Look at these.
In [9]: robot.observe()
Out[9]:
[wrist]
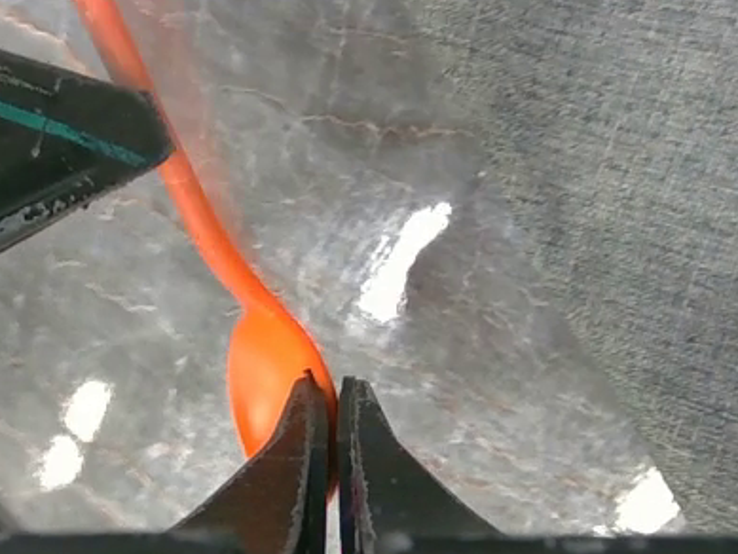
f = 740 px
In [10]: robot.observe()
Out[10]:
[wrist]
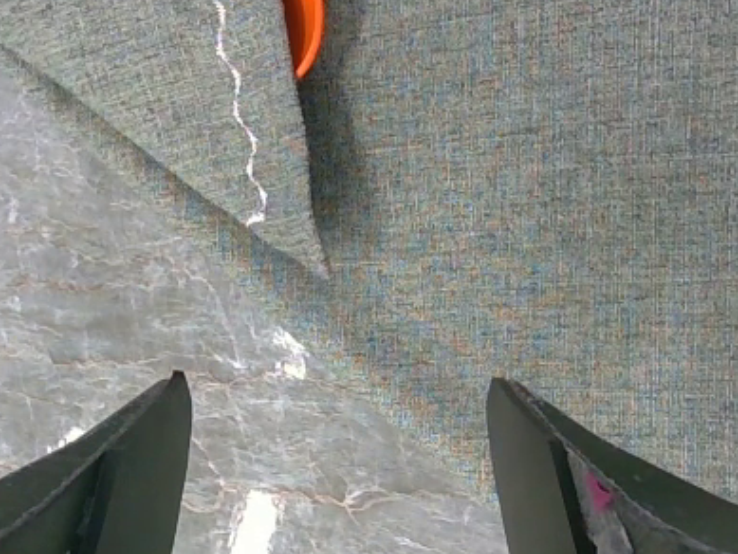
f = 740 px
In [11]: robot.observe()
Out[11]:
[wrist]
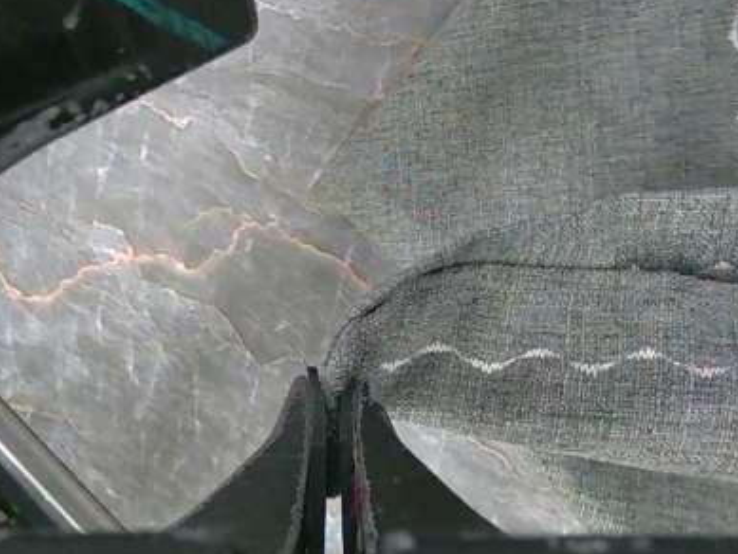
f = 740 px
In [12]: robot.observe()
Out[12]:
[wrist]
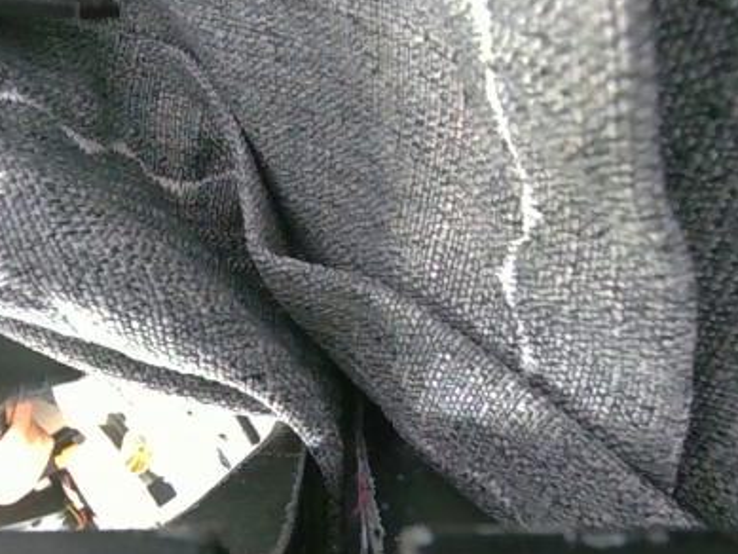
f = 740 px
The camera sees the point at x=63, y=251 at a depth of 95 millimeters.
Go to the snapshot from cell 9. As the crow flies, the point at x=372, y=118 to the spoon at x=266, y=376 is 77 millimeters.
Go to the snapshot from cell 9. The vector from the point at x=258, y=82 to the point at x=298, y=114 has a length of 16 millimeters.
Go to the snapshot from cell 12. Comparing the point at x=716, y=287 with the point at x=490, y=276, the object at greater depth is the point at x=490, y=276.
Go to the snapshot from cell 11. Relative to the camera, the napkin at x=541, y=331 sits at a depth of 166 millimeters.
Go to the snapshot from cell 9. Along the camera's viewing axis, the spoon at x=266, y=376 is 151 millimeters out.
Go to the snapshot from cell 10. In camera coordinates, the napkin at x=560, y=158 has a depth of 221 millimeters.
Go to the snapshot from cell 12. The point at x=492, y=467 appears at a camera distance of 96 millimeters.
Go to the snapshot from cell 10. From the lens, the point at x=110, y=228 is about 277 millimeters away.
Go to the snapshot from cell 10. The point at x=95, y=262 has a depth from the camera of 284 millimeters.
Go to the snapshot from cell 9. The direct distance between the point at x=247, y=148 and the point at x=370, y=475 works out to 138 millimeters.
